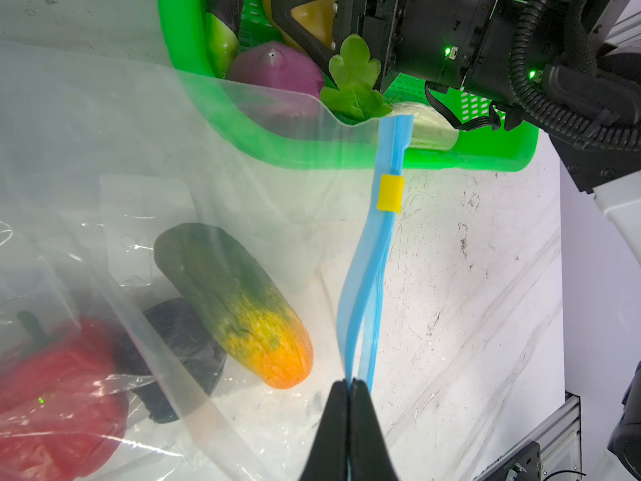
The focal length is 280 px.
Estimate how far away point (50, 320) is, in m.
0.166
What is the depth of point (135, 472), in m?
0.183
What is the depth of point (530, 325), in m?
0.513
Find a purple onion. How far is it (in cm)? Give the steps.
Position in the image: (275, 72)
Edge pixels: (236, 57), (322, 75)
Span in pixels = sqrt((322 - 236)^2 + (75 - 57)^2) = 88 px
Physical span ≈ 5.9 cm
Depth = focal length * physical span / span in pixels = 280 * 5.9 / 88 = 18.8 cm
